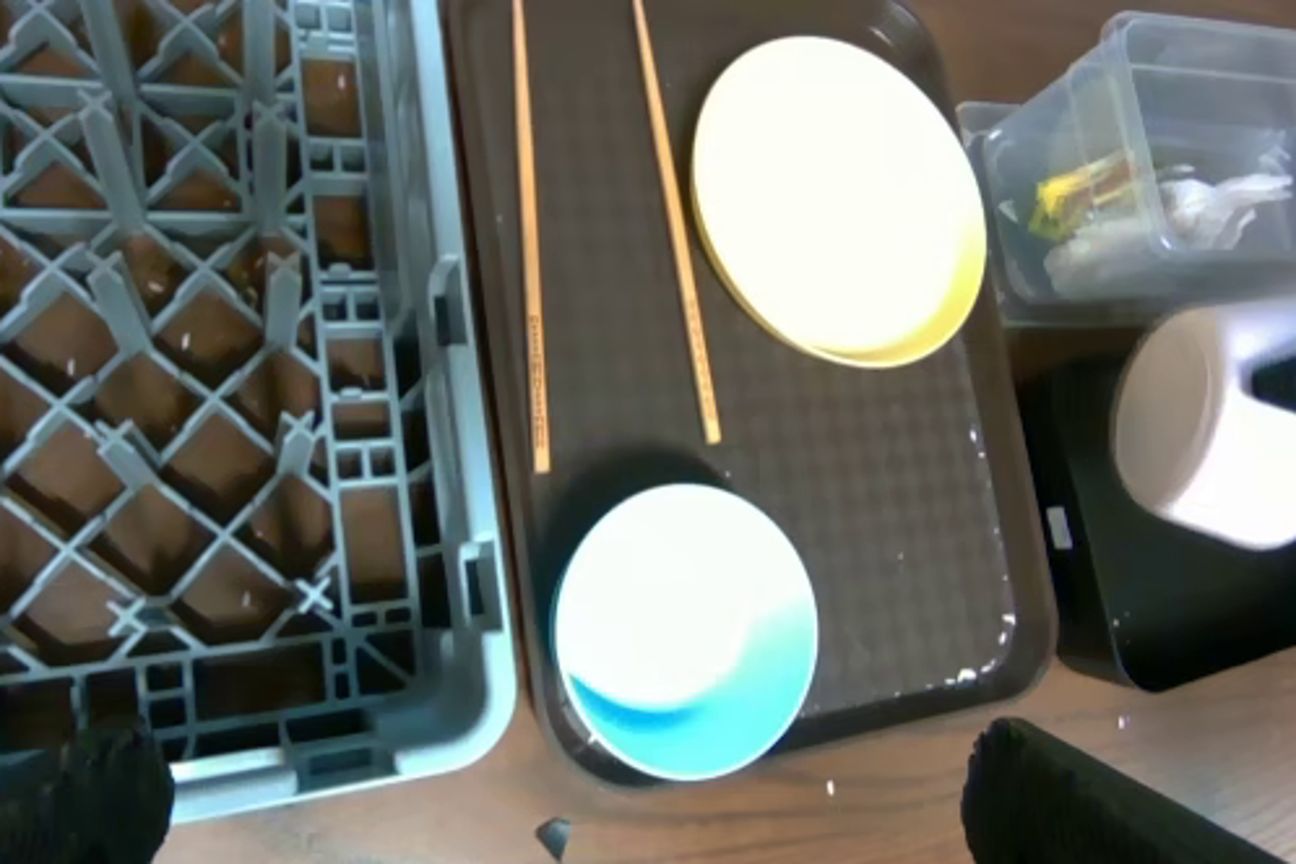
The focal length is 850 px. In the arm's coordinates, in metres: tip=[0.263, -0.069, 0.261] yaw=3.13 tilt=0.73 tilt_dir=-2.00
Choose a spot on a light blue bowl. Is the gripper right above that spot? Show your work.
Light blue bowl: at (690, 742)
Spot straight below the gripper: (330, 674)
Gap right in the picture ≈ 0.151 m
Gap up in the picture ≈ -0.029 m
Picture right, in the arm's axes = (cos(yaw), sin(yaw)) = (cos(3.13), sin(3.13)) = (-1.000, 0.012)
Picture up, in the arm's axes = (-sin(yaw), cos(yaw)) = (-0.012, -1.000)
Move = gap right × picture right + gap up × picture up = 0.151 × (-1.000, 0.012) + (-0.029) × (-0.012, -1.000) = (-0.151, 0.031) m
Goal = tip + move = (0.263, -0.069) + (-0.151, 0.031) = (0.112, -0.038) m
Distance to move = √((-0.151)² + 0.031²) = 0.154 m
Lined up (within 0.02 m)? 0.154 ≥ 0.02, so no
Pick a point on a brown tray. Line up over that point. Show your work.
Brown tray: at (875, 454)
Spot straight below the gripper: (330, 674)
Gap right in the picture ≈ 0.277 m
Gap up in the picture ≈ 0.112 m
Picture right, in the arm's axes = (cos(yaw), sin(yaw)) = (cos(3.13), sin(3.13)) = (-1.000, 0.012)
Picture up, in the arm's axes = (-sin(yaw), cos(yaw)) = (-0.012, -1.000)
Move = gap right × picture right + gap up × picture up = 0.277 × (-1.000, 0.012) + 0.112 × (-0.012, -1.000) = (-0.278, -0.109) m
Goal = tip + move = (0.263, -0.069) + (-0.278, -0.109) = (-0.015, -0.178) m
Distance to move = √((-0.278)² + (-0.109)²) = 0.299 m
Already lined up (within 0.02 m)? 0.299 ≥ 0.02, so no
